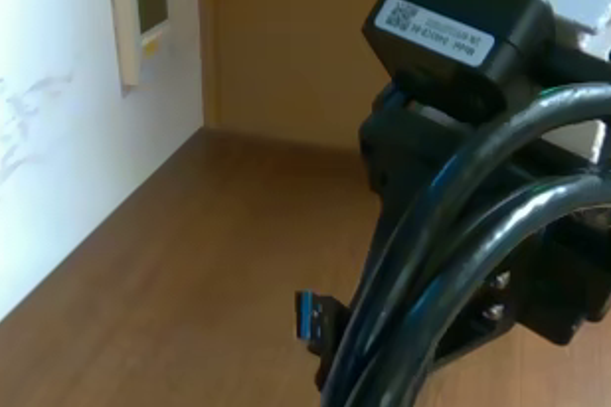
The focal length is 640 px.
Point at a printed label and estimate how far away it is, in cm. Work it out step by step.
Location: (436, 32)
Edge pixels: (380, 10), (487, 53)
Size in the image = sqrt((487 - 380)^2 + (53 - 10)^2) = 115 px
Actual size: about 2.9 cm
Depth = focal length * actual size / size in the image = 640 * 2.9 / 115 = 16.1 cm
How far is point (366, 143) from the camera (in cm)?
22.7
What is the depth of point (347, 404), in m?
0.097
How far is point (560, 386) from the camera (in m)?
0.605
